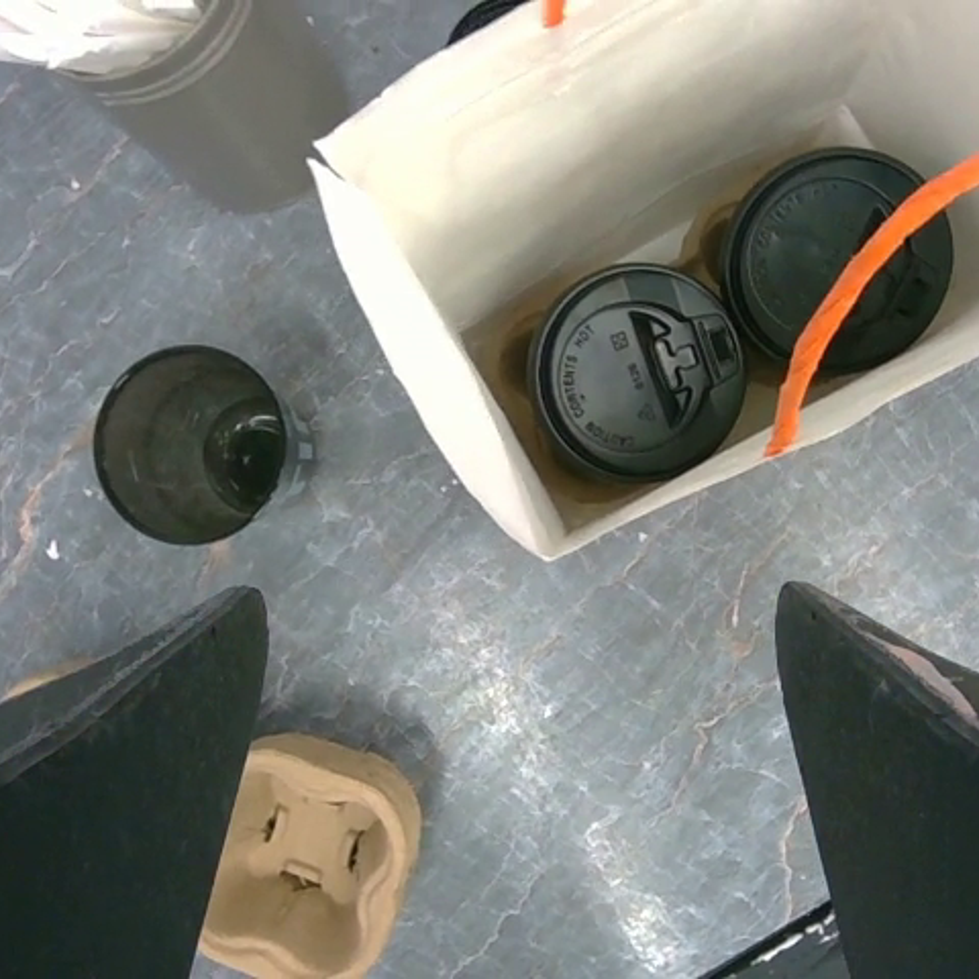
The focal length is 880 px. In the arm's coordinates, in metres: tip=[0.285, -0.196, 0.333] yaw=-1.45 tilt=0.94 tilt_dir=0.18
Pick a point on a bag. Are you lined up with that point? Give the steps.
Bag: pixel (423, 308)
Spot straight below the gripper: (571, 560)
Gap right in the picture ≈ -0.029 m
Gap up in the picture ≈ 0.068 m
Picture right, in the arm's axes = (cos(yaw), sin(yaw)) = (cos(-1.45), sin(-1.45)) = (0.121, -0.993)
Picture up, in the arm's axes = (-sin(yaw), cos(yaw)) = (0.993, 0.121)
Move = gap right × picture right + gap up × picture up = -0.029 × (0.121, -0.993) + 0.068 × (0.993, 0.121) = (0.064, 0.037) m
Target = tip + move = (0.285, -0.196) + (0.064, 0.037) = (0.349, -0.159) m
Distance to move = √(0.064² + 0.037²) = 0.074 m
Lined up (within 0.02 m)? 0.074 ≥ 0.02, so no
